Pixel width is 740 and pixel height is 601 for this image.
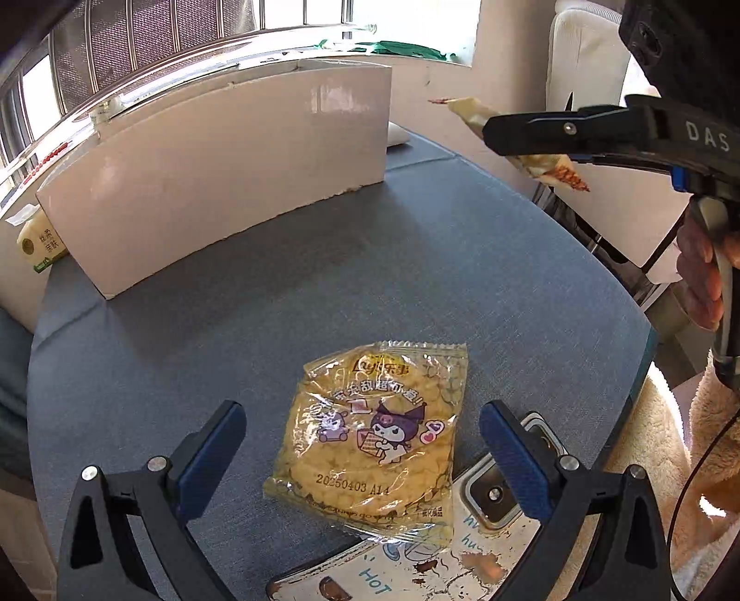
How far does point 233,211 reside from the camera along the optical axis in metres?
0.19

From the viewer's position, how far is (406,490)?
10.0 cm

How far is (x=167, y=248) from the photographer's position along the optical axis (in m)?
0.18

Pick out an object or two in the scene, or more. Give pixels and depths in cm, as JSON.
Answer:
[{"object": "yellow snack bag", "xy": [375, 439], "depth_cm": 11.0}]

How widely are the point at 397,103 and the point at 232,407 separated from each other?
0.61 m

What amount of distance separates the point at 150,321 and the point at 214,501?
0.13m

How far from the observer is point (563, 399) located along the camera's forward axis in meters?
0.14

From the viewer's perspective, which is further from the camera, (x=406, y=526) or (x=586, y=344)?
(x=586, y=344)

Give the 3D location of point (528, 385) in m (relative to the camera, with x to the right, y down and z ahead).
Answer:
(0.097, 0.039, 0.146)

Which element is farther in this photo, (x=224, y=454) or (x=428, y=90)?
(x=428, y=90)

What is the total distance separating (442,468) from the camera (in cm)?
10.5

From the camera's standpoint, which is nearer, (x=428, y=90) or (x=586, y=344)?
(x=586, y=344)

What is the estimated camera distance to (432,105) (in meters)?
0.49

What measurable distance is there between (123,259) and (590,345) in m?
0.36

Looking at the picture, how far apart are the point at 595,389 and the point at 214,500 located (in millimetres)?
240

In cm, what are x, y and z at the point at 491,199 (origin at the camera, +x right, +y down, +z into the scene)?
(13.1, -12.6, 25.5)

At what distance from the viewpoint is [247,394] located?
0.454ft

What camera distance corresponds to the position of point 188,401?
5.24 inches
